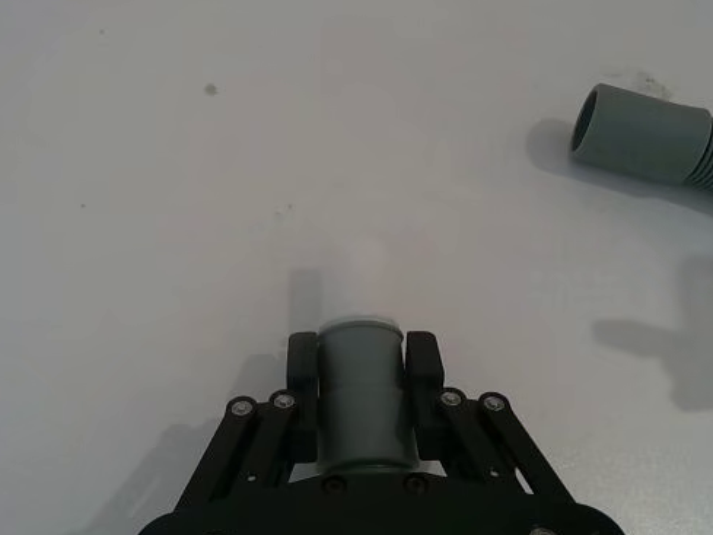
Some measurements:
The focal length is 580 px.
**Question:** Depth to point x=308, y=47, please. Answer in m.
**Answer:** 0.27 m

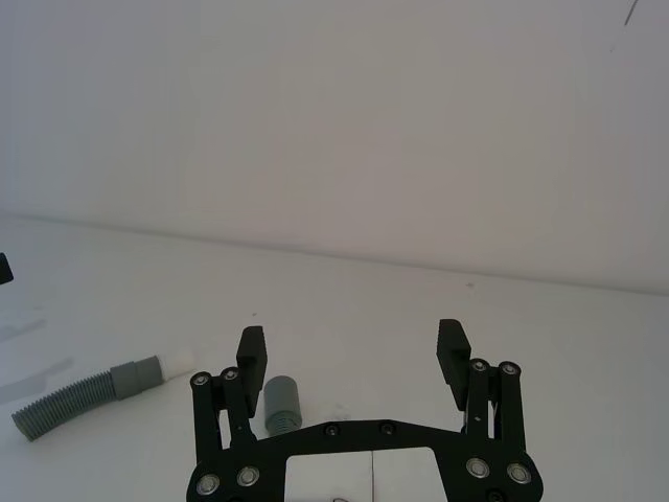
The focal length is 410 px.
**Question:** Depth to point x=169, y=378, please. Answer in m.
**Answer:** 0.37 m

